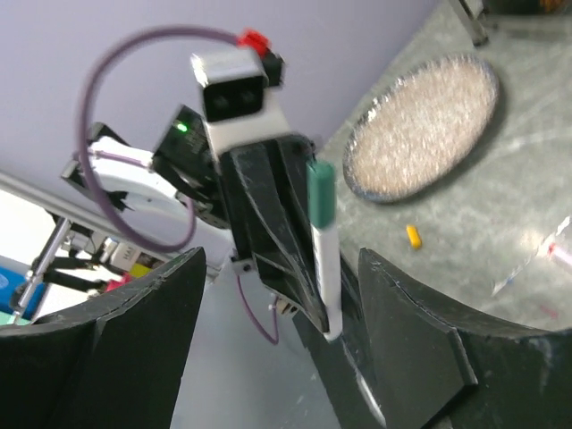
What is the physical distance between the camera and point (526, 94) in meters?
0.445

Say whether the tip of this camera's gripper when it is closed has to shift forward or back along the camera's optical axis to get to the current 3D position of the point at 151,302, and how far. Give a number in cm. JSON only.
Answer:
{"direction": "back", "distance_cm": 5.6}

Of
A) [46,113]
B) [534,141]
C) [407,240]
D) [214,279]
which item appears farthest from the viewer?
[214,279]

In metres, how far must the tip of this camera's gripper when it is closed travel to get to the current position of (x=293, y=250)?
0.061

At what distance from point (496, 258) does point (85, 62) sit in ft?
2.333

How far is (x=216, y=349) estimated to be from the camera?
710 mm

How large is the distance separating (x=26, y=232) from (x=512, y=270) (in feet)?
10.331

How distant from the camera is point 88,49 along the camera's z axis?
2.002ft

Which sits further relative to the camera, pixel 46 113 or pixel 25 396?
pixel 46 113

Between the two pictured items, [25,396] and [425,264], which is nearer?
[25,396]

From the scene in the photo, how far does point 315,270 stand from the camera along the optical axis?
20.6cm

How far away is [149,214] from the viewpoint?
2.556ft

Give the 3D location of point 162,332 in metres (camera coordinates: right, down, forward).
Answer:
(-0.038, 0.034, 0.101)

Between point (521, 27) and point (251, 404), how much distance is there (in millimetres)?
680

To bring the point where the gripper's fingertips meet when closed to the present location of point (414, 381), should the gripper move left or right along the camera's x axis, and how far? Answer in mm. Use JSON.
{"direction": "right", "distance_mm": 33}

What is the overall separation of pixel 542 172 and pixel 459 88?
0.206m

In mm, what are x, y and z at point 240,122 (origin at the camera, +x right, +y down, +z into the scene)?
(-36, -61, 240)

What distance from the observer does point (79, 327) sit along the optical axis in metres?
0.066

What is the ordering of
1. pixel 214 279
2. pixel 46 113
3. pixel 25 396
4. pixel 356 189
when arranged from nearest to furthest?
pixel 25 396 → pixel 356 189 → pixel 46 113 → pixel 214 279

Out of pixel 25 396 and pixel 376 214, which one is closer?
pixel 25 396

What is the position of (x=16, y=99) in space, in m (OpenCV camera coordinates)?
(-0.489, -0.200, 0.614)

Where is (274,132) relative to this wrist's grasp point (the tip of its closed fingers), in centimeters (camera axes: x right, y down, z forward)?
(-0.7, -7.5, 9.7)

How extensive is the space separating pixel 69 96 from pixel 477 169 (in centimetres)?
69.0

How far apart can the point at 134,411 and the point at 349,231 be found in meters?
0.514

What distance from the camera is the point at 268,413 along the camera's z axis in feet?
1.687

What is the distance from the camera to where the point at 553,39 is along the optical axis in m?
0.453

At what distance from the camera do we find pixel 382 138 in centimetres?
61.5
